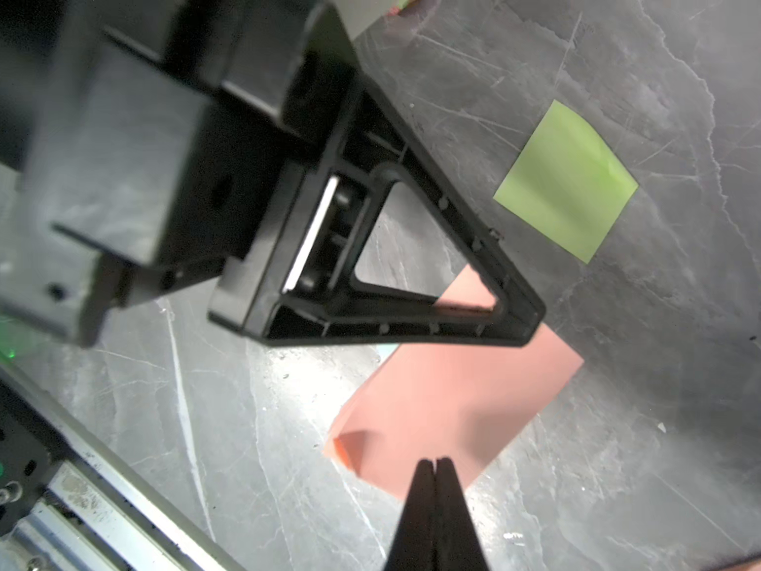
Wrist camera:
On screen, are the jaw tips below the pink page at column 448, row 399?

yes

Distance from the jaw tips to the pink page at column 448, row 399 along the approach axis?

0.021 meters

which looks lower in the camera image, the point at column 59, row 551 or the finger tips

the point at column 59, row 551

